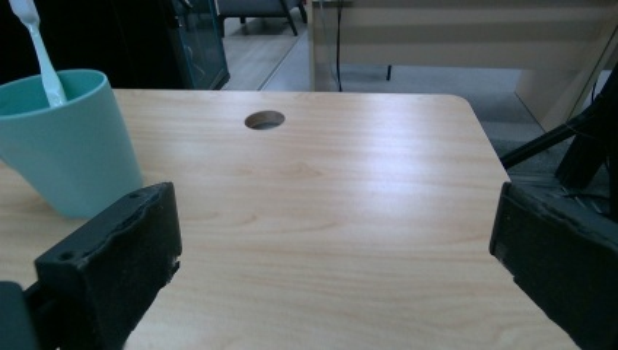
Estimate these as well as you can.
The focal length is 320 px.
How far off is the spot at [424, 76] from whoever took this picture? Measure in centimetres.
about 210 centimetres
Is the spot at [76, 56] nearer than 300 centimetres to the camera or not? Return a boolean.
true
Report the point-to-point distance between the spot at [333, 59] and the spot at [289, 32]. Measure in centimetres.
about 191 centimetres
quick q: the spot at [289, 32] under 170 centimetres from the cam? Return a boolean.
false
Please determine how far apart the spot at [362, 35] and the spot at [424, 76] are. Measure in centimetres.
about 94 centimetres
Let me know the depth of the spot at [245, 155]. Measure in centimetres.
about 33 centimetres
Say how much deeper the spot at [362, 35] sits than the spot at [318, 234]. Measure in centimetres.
about 110 centimetres
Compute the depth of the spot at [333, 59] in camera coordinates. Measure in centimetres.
about 142 centimetres
